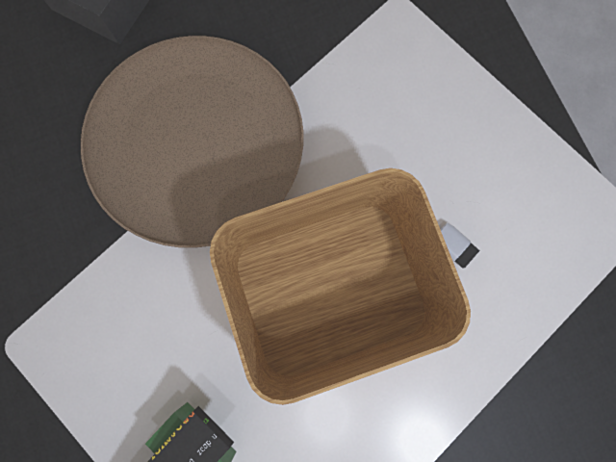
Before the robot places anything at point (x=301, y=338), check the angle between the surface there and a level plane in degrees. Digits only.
0
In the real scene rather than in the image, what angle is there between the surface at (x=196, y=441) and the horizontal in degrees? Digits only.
17
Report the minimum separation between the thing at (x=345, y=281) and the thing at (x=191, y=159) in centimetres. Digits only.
0.7
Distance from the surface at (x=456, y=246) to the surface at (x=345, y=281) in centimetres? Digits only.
11.2
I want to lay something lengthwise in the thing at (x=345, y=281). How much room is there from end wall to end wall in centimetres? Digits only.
16.1
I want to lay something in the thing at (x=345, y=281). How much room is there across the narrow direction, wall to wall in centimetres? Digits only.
13.2
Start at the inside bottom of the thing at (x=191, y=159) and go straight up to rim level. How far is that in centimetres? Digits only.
2.0
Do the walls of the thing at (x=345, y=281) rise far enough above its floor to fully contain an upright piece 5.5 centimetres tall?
Yes.
